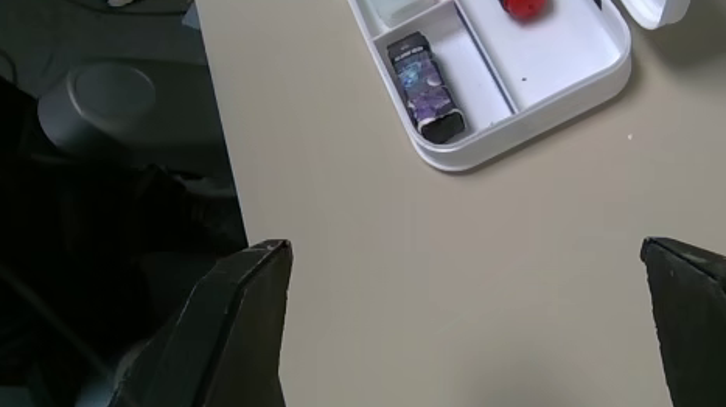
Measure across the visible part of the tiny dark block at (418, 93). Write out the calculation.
True size ~ 1.7 cm
Edges: (403, 101), (443, 81)
Size in the image = sqrt((443 - 403)**2 + (101 - 81)**2) = 45 px
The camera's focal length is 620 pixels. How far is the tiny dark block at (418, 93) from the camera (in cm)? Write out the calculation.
Distance from the camera = focal length * true size / size in the image = 620 * 1.7 / 45 = 23.4 cm
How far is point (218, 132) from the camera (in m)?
0.490
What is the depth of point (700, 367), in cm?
9.9
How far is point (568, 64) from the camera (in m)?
0.229
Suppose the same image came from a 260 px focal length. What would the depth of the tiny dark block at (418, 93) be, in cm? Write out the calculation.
Distance from the camera = focal length * true size / size in the image = 260 * 1.7 / 45 = 9.8 cm
